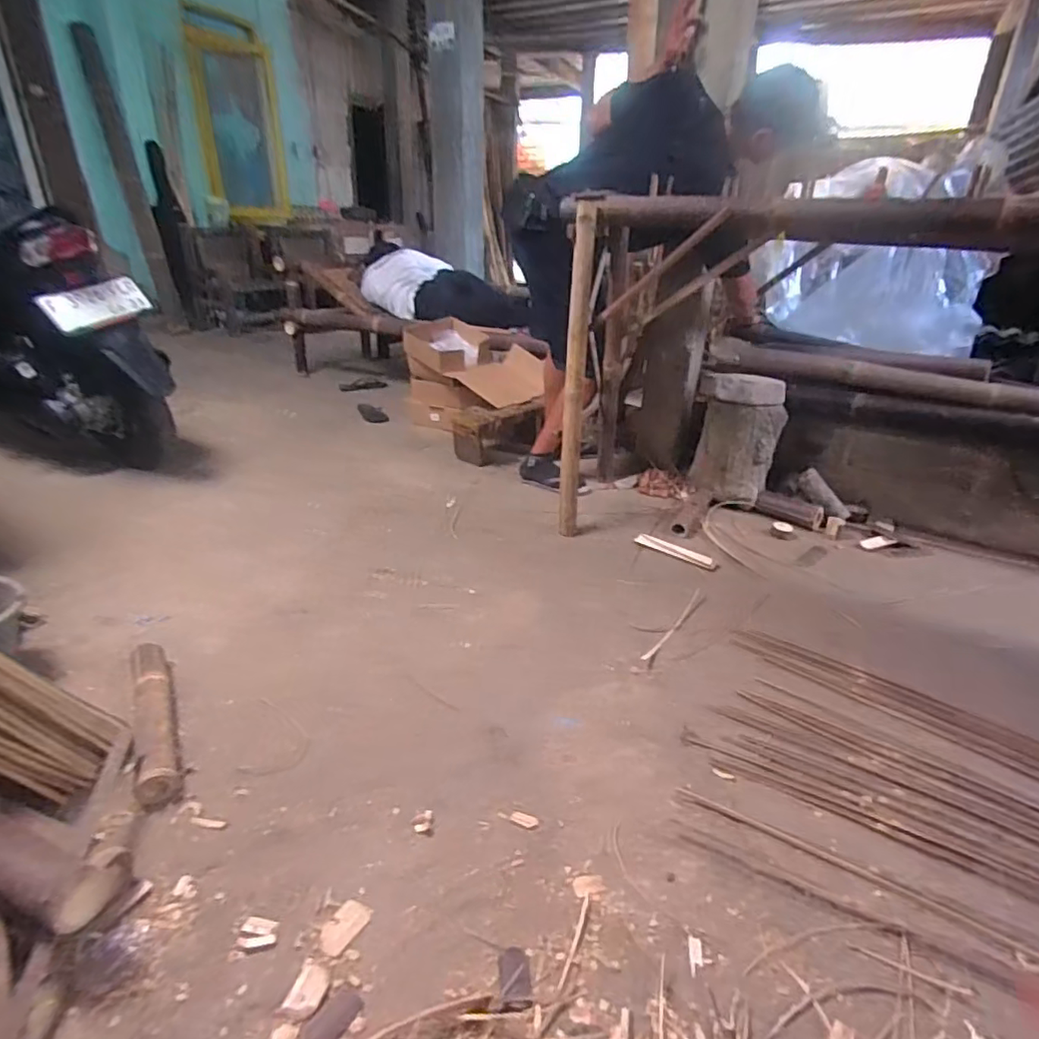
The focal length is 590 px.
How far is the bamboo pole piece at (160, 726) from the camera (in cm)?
105.1
